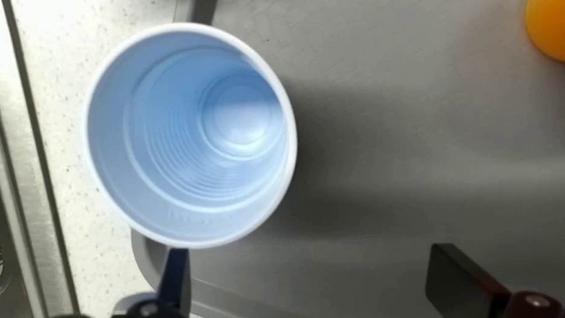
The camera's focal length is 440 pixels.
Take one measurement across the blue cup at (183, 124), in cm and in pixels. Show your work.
Real size ≈ 9.0 cm
Edges: (123, 43), (258, 225)
Size in the image = √((258 - 123)² + (225 - 43)²) = 227 px
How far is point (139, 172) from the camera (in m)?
0.222
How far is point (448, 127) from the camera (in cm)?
26.9
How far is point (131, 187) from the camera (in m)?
0.212
